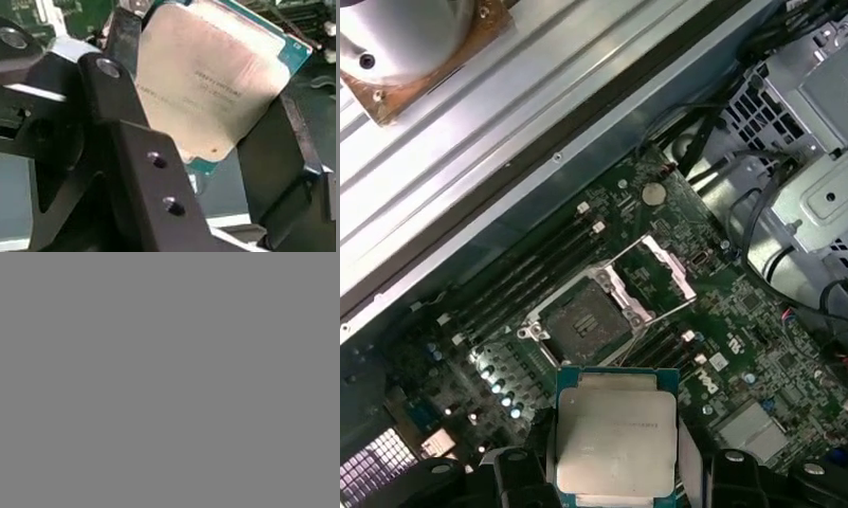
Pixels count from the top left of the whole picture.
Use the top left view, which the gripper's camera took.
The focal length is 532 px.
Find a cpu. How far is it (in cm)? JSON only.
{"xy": [210, 78], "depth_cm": 14.5}
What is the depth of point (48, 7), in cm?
29.6
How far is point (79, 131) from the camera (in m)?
0.106
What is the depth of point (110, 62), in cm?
11.3
